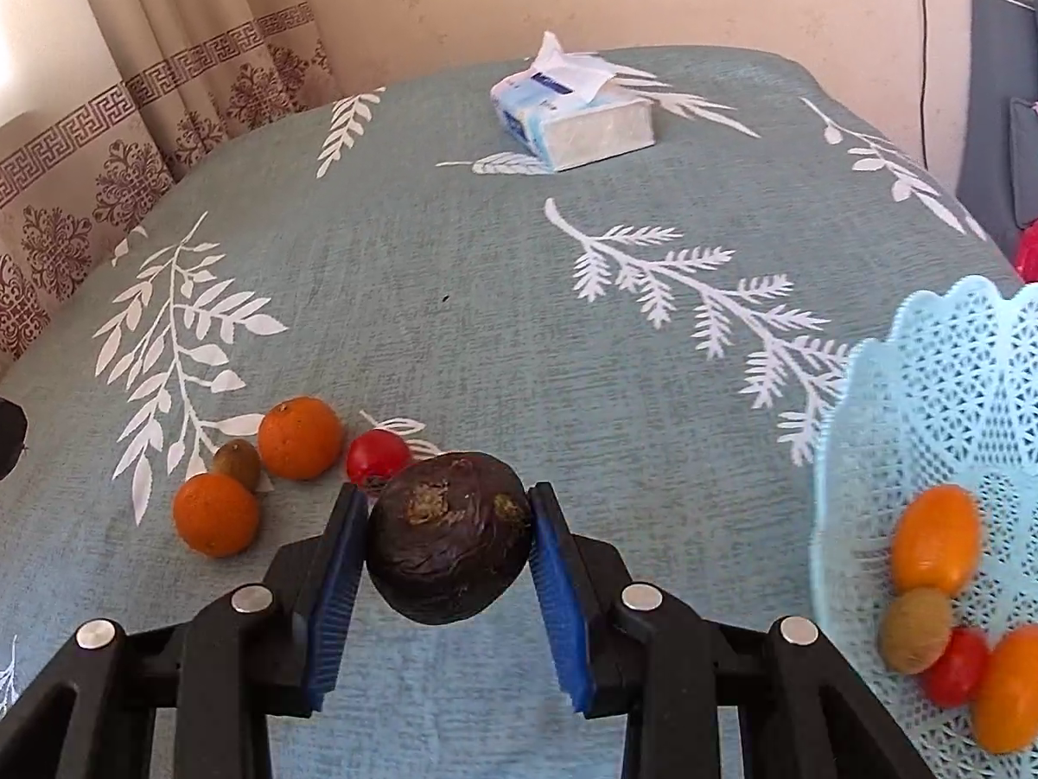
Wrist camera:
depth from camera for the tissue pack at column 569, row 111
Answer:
34.5 cm
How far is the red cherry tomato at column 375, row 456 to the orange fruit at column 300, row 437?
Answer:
3.7 cm
